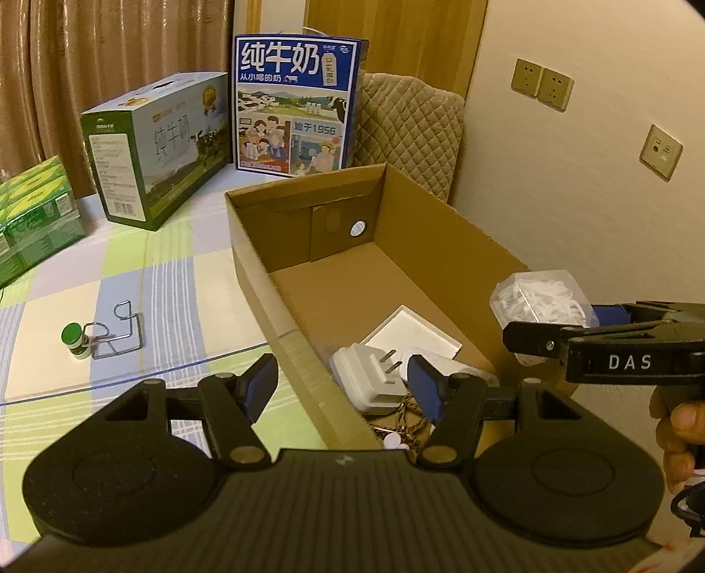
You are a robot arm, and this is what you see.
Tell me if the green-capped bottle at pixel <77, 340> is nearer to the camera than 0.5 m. yep
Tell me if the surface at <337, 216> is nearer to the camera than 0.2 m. nope
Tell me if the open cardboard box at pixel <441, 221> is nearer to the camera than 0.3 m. nope
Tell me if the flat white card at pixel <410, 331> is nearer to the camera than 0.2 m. nope
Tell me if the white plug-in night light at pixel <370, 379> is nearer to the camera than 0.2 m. nope
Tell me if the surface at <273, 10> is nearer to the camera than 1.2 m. yep
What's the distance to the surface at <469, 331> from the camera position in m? It's 0.366 m away.
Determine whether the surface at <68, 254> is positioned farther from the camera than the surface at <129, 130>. yep
